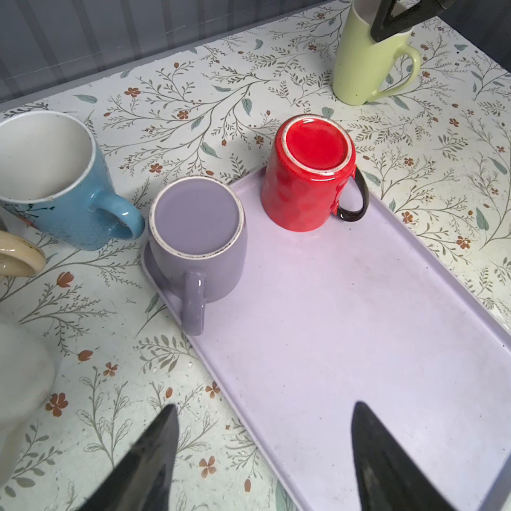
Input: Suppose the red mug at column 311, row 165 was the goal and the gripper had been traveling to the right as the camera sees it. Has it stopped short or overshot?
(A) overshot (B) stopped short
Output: B
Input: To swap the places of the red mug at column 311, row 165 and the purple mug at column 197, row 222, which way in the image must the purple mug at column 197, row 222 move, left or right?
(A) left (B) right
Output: B
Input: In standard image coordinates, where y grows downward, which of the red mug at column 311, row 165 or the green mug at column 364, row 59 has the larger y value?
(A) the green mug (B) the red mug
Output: B
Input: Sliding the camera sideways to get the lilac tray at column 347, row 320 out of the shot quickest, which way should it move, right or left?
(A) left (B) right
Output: A
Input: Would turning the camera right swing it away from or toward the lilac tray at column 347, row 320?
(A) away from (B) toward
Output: B
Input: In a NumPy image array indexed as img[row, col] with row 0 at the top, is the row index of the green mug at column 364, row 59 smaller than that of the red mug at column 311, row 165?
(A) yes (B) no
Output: A
